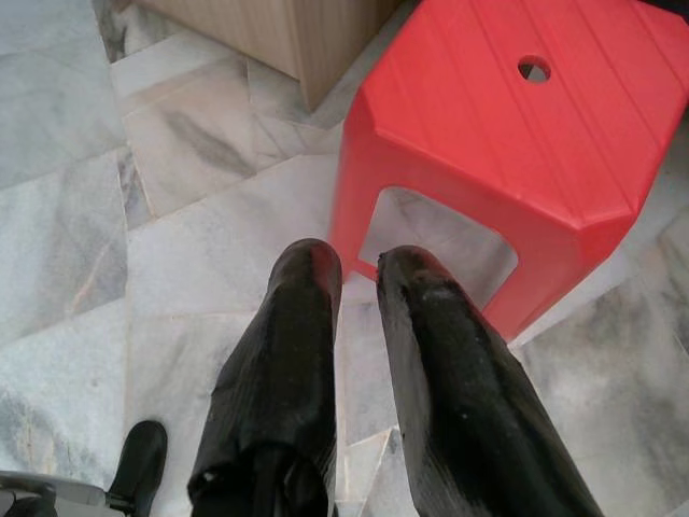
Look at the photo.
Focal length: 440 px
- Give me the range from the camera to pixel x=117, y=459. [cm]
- Roughly 69.7 centimetres.
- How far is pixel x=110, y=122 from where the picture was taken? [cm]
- Roughly 92.9 centimetres.
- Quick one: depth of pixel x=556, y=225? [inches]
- Roughly 13.8 inches.
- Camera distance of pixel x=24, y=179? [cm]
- Roughly 89.6 centimetres.
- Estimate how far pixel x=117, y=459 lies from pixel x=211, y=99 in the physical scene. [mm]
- Roughly 706 millimetres.
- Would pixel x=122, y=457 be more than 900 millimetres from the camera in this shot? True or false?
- False.
